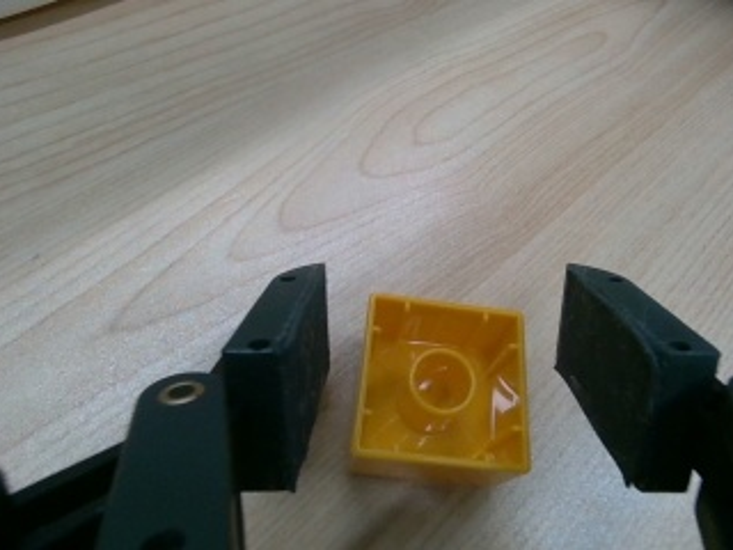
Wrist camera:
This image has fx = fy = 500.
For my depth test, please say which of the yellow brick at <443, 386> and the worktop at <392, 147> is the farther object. the worktop
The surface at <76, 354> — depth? approx. 11.3 cm
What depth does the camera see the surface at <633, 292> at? approx. 8.0 cm
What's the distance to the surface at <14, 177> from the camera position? approx. 13.4 cm
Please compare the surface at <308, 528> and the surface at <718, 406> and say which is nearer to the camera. the surface at <718, 406>
